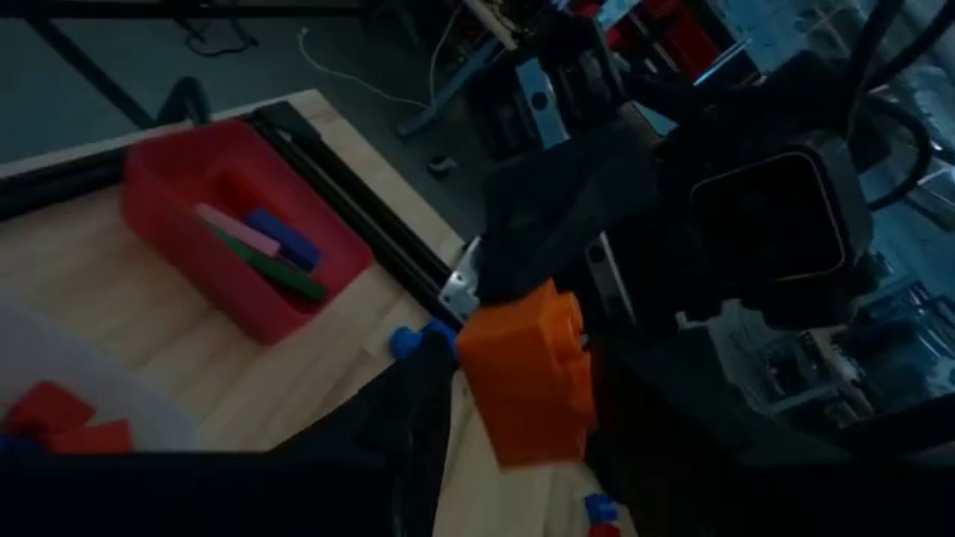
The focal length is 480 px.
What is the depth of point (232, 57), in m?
1.97
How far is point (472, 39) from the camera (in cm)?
321.0
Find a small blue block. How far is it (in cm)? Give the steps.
Position in the image: (300, 251)
Endpoints: (253, 211), (315, 265)
Span in the image = sqrt((315 - 253)**2 + (265 - 211)**2) = 82 px
True span ~ 7.3 cm
Depth = focal length * true span / span in the image = 480 * 7.3 / 82 = 42.7 cm
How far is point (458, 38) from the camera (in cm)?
320.5
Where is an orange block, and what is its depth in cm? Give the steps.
Position in the image: (525, 363)
Endpoints: (470, 389), (588, 366)
Span in the image = sqrt((588 - 470)**2 + (389 - 366)**2) = 120 px
True span ~ 2.6 cm
Depth = focal length * true span / span in the image = 480 * 2.6 / 120 = 10.4 cm
